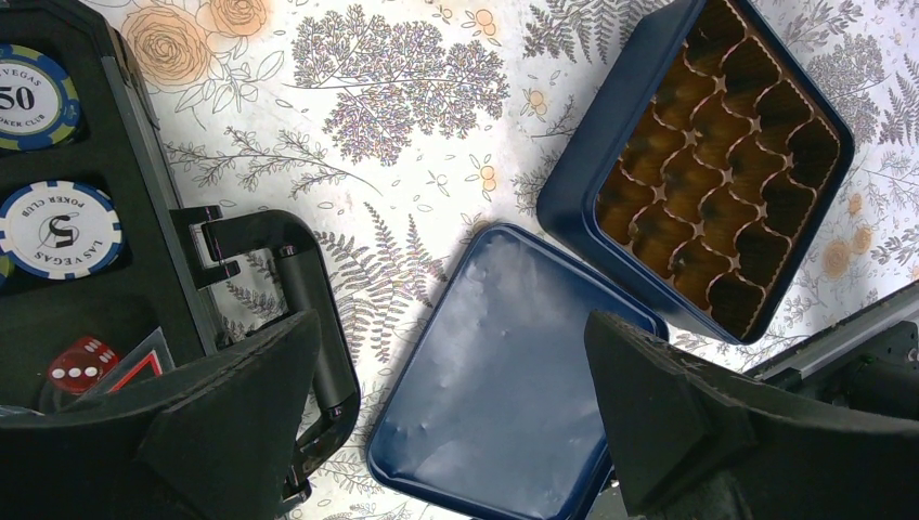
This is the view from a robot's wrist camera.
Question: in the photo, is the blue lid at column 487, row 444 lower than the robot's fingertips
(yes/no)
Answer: yes

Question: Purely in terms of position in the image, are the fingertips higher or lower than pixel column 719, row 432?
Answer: higher

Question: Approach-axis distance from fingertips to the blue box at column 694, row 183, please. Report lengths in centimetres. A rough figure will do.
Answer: 17 centimetres

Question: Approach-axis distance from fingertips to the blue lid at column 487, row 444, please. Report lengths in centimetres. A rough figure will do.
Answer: 3 centimetres

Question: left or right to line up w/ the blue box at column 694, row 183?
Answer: right

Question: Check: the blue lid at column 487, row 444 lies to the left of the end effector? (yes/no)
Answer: no

